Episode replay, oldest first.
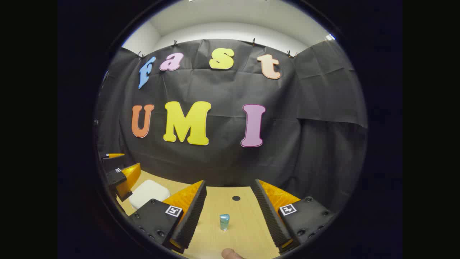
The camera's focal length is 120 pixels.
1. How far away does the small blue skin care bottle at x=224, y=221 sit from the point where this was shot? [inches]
13.8 inches
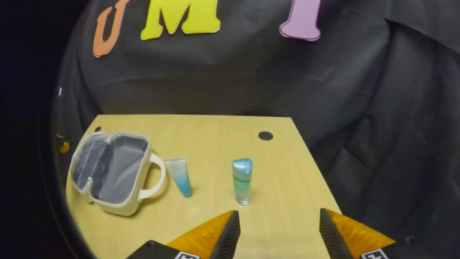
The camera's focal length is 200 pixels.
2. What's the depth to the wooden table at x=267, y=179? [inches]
19.9 inches
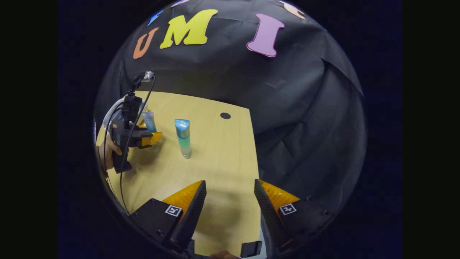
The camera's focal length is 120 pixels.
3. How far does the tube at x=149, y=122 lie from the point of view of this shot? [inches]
11.4 inches
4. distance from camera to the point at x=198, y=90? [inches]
25.6 inches
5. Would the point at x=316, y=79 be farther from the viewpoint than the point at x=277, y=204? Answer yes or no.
yes
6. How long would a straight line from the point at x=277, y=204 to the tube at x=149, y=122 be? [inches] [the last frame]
14.7 inches
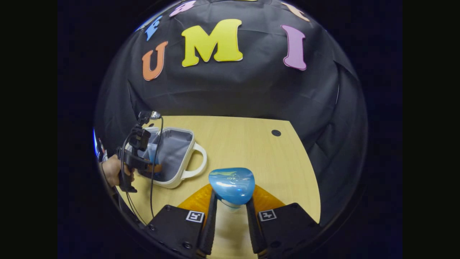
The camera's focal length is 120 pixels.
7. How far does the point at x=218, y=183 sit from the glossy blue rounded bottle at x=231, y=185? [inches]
0.6 inches
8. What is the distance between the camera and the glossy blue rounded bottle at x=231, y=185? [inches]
4.3 inches
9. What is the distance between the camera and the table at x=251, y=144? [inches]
19.7 inches
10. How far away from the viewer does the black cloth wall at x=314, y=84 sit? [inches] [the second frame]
28.9 inches
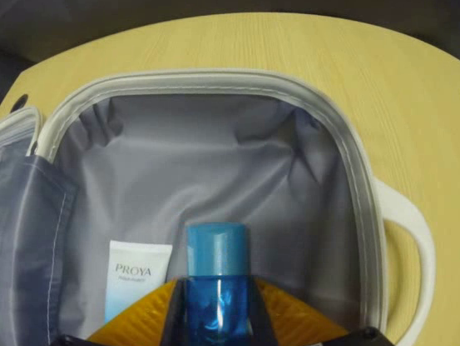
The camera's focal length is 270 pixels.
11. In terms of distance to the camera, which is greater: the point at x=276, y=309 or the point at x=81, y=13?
the point at x=81, y=13
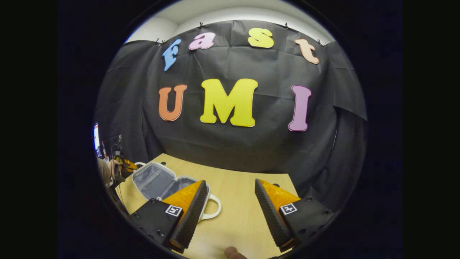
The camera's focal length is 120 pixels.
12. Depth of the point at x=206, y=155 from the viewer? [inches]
31.8 inches
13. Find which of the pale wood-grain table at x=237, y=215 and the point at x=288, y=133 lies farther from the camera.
the point at x=288, y=133
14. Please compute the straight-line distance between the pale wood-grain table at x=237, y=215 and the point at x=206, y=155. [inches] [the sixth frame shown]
19.9 inches
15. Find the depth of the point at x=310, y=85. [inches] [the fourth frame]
20.0 inches
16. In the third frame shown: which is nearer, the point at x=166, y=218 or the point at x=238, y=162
the point at x=166, y=218
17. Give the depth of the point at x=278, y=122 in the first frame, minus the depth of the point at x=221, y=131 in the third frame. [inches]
11.6 inches
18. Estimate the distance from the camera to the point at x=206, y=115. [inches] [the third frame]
21.7 inches
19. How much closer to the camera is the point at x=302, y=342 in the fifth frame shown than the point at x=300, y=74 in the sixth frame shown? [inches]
17.9 inches
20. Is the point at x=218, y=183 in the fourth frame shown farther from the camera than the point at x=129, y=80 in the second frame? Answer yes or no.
no
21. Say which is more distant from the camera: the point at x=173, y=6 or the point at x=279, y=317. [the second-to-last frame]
the point at x=173, y=6
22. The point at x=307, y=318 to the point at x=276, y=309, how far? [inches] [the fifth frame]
0.6 inches
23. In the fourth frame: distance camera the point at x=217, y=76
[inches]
22.2 inches
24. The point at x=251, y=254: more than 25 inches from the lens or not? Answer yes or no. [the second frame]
no
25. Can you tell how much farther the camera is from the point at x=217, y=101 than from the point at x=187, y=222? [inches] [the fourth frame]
24.0 inches
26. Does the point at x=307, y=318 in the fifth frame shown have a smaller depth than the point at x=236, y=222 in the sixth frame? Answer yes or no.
yes
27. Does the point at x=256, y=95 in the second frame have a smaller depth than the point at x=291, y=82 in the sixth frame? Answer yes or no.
no
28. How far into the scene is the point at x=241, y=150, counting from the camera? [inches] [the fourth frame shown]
18.4 inches
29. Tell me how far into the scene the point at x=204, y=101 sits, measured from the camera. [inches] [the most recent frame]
27.8 inches
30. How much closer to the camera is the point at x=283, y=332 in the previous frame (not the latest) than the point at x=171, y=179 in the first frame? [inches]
27.0 inches
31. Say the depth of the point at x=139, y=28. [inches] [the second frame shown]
23.6 inches
